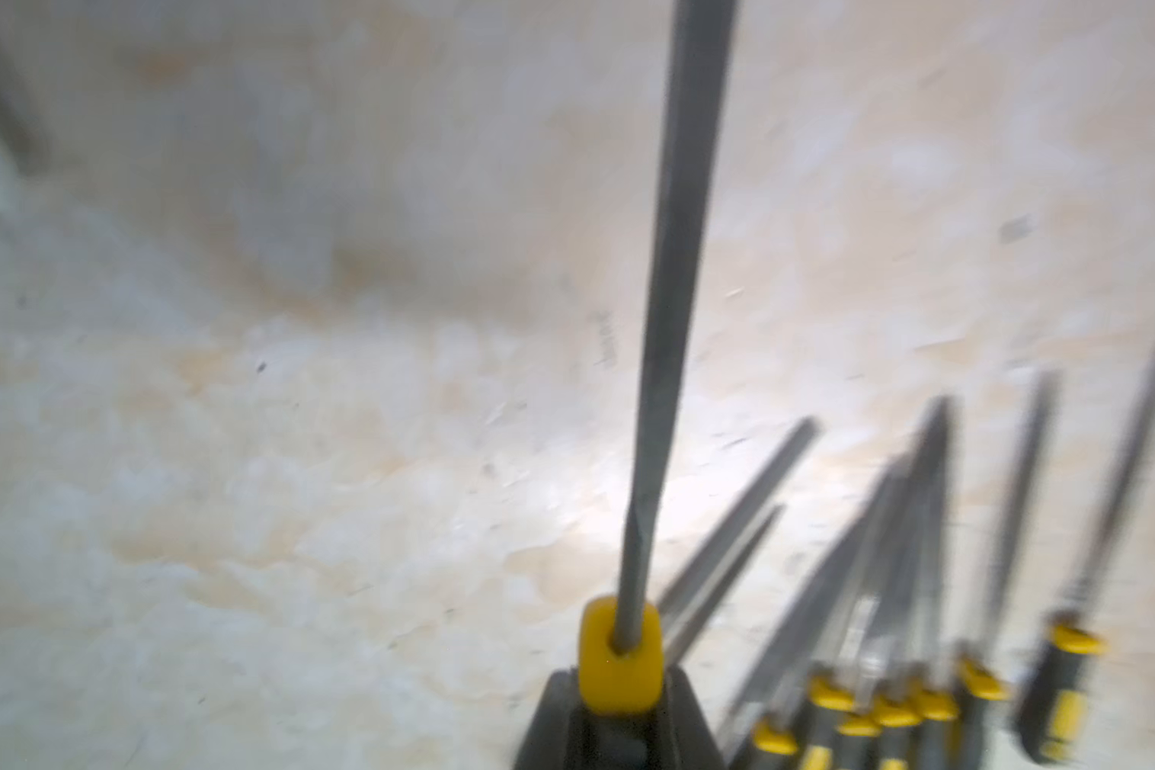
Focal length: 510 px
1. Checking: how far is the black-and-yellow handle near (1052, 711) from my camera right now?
21.9 cm
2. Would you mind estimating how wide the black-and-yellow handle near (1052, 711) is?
2.4 cm
